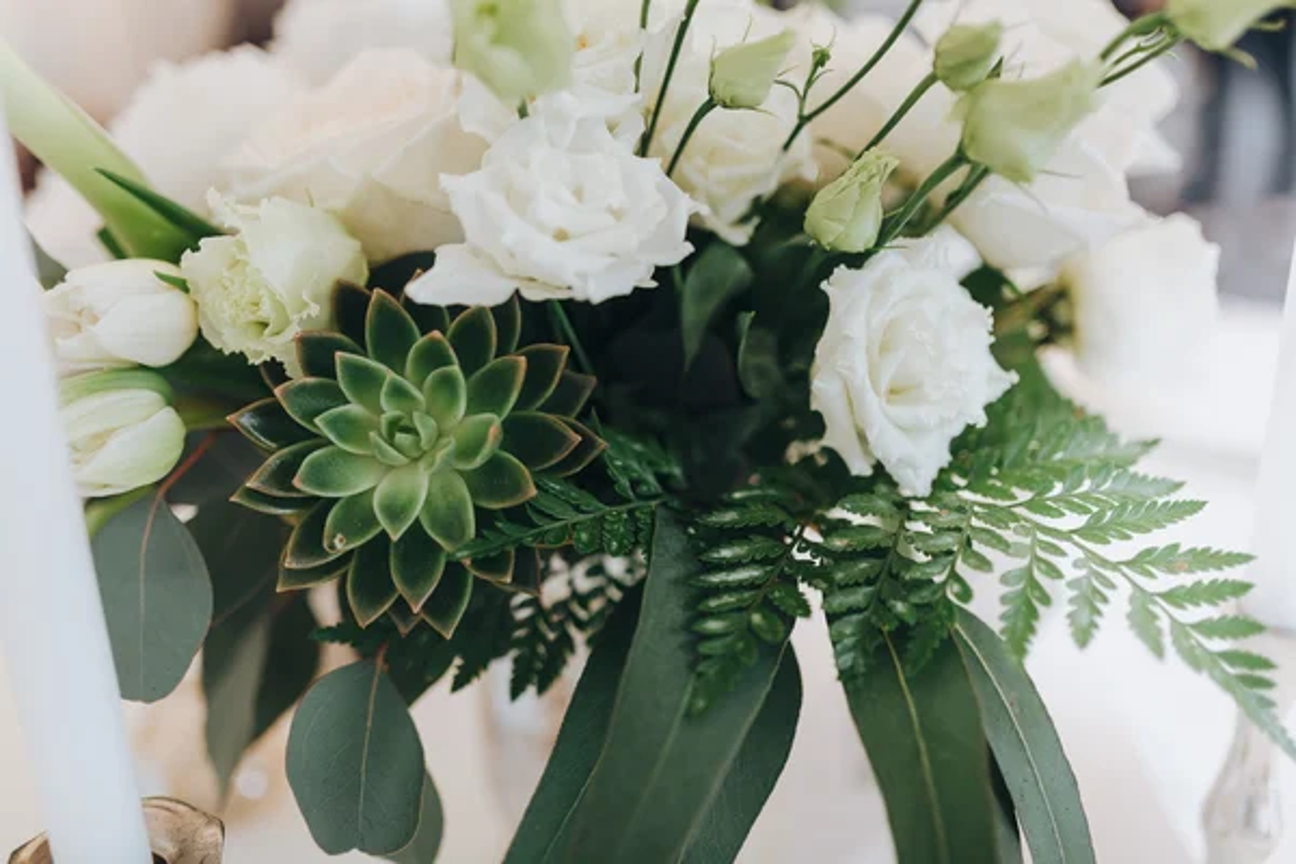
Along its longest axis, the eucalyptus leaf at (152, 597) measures 5.8 cm.
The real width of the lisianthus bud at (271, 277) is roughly 4.7 cm.
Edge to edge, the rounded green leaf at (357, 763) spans 3.8 cm.
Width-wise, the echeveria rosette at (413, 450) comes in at 10.0 cm.
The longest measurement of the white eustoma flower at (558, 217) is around 7.2 cm.
